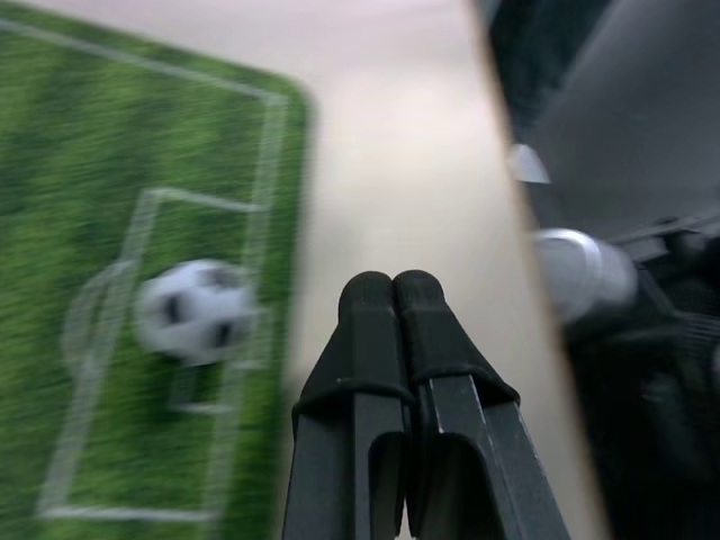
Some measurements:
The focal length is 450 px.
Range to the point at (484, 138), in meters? 0.180 m.
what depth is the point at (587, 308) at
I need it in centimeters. 29.5 cm.
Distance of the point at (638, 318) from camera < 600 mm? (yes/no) Yes.
